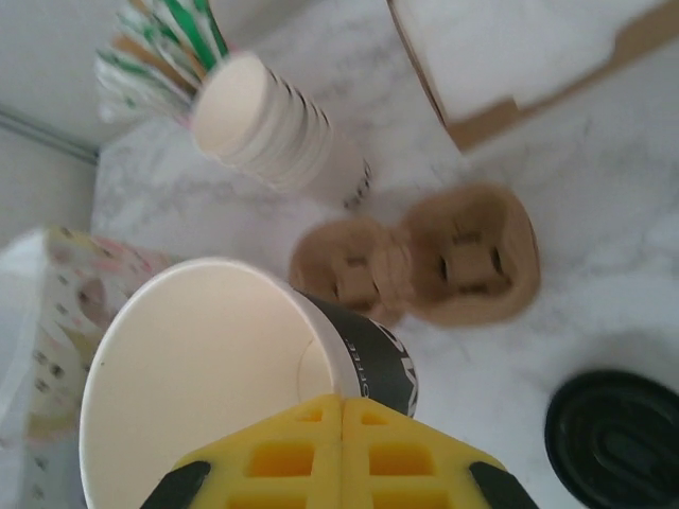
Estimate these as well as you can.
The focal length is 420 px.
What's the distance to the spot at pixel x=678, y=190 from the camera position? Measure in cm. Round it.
32 centimeters
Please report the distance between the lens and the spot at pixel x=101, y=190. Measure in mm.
838 millimeters
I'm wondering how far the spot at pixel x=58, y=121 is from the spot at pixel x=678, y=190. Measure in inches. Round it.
39 inches
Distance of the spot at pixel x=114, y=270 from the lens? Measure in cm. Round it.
32 centimeters
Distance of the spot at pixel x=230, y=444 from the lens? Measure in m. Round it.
0.07 meters
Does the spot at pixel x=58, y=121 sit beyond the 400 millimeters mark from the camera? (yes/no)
yes
